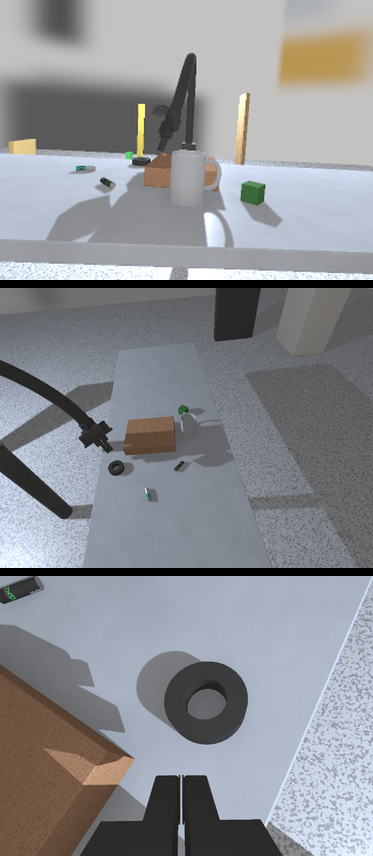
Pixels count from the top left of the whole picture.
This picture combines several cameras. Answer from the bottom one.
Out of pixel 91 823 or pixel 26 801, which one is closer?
pixel 26 801

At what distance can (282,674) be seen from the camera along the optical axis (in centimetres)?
17.9

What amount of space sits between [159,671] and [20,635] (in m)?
0.17

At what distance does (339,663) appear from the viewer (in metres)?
0.88

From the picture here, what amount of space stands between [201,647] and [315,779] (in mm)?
772

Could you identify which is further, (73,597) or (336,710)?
(336,710)

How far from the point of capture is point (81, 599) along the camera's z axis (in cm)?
24.2

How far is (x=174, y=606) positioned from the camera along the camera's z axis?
0.22 metres

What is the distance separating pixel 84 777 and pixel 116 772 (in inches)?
1.19

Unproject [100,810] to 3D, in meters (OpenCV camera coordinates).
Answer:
(-0.065, 0.071, 0.170)

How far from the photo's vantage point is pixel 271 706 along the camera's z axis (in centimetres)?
17.3

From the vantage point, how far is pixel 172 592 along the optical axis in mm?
223

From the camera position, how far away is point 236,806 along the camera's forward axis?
0.16 meters

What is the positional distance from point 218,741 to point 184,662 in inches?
3.05

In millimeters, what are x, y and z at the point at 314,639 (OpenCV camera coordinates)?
(104, -62, 183)

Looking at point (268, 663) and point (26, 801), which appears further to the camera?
point (268, 663)

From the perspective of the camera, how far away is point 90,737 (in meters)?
0.14
